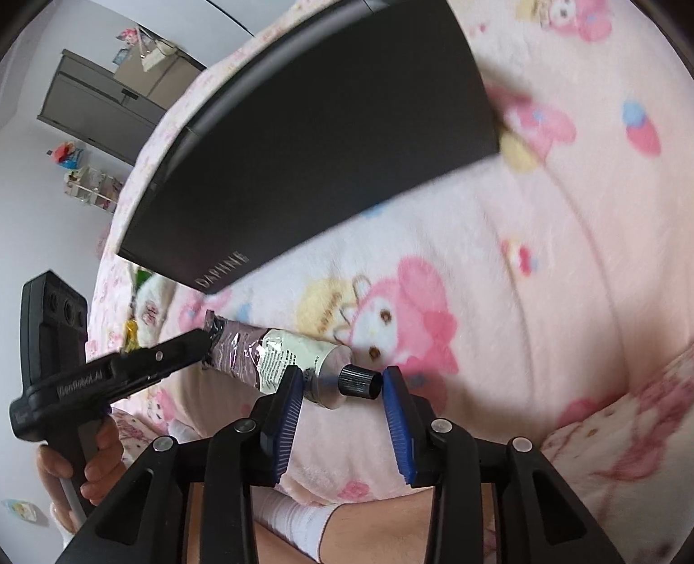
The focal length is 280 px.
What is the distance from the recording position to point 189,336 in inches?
6.43

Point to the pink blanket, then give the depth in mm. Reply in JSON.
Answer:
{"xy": [547, 262], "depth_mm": 106}

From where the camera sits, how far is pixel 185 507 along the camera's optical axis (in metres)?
0.042

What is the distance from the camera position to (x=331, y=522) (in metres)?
0.142

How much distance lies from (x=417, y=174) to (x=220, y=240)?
14.2 cm

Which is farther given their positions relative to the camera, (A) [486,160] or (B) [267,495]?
(B) [267,495]

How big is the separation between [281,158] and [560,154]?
0.482 ft

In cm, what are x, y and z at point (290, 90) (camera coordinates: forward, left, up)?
(10.4, 2.5, 8.8)

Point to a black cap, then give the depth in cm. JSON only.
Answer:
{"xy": [360, 382], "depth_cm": 11.5}

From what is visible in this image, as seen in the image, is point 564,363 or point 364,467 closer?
point 564,363

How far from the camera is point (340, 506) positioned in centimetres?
15.1

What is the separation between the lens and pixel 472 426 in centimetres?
10.8

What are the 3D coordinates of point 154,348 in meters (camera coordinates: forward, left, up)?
(0.142, 0.122, -0.040)

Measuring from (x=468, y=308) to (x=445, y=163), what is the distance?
0.285 feet

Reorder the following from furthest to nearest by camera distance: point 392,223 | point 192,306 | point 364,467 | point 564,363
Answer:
point 192,306 > point 392,223 > point 364,467 > point 564,363

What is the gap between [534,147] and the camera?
0.111 m

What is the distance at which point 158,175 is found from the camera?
240 mm

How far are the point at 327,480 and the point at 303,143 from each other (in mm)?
197

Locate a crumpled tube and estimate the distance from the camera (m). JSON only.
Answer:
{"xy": [272, 358], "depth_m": 0.140}

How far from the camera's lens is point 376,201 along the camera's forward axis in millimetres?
174
